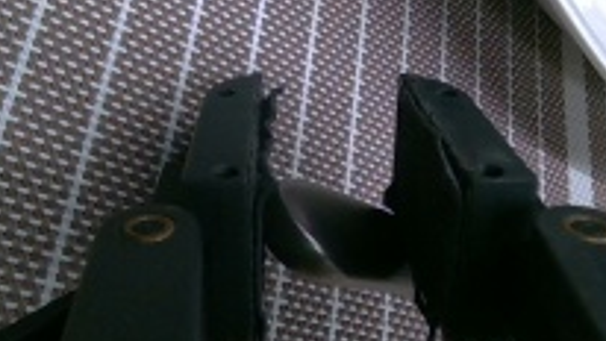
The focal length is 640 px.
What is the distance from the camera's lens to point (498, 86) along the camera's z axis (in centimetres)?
16.4

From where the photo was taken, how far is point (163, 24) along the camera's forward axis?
0.352ft

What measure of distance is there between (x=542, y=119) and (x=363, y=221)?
100 millimetres

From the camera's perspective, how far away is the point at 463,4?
0.162 m

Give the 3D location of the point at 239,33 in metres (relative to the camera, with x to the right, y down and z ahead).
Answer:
(-0.012, -0.026, 0.117)

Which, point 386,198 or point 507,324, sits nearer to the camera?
point 507,324

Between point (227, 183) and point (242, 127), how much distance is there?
0.47 inches

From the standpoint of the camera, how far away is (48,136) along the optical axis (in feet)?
0.304

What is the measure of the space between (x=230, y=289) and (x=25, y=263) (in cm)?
3.3

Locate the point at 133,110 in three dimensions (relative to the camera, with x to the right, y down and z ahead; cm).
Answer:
(-2.7, -1.0, 10.1)

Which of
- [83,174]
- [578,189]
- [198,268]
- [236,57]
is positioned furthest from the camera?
[578,189]

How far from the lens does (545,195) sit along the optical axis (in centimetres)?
16.6

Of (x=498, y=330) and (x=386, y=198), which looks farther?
(x=386, y=198)

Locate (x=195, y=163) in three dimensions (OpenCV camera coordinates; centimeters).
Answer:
(-1.3, -0.1, 7.6)

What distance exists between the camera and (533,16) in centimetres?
18.2

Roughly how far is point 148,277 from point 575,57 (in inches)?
6.57

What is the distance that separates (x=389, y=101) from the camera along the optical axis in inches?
5.45

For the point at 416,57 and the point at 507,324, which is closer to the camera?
the point at 507,324

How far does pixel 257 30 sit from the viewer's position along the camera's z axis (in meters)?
0.120

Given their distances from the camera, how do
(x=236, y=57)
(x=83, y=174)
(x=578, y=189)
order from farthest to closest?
1. (x=578, y=189)
2. (x=236, y=57)
3. (x=83, y=174)

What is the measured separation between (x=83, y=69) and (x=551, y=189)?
0.123 meters

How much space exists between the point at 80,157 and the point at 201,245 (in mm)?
37

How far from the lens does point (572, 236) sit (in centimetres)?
7.0
